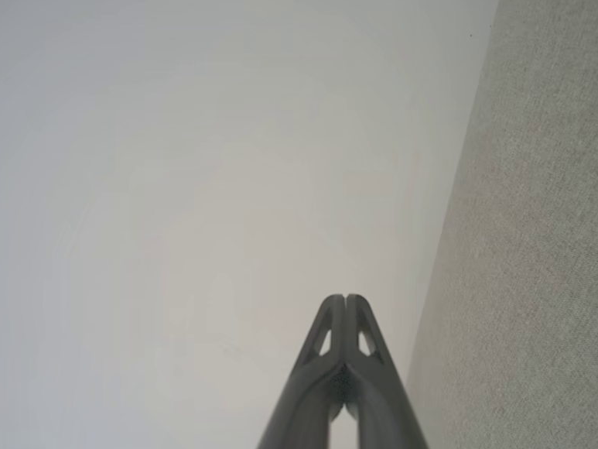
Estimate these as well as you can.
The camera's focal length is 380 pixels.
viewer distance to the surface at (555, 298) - 0.189 meters
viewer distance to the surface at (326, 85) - 0.535 meters
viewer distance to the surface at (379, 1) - 0.488 meters
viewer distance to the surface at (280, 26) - 0.504 meters
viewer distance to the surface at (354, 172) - 0.584 meters
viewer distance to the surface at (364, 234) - 0.624 meters
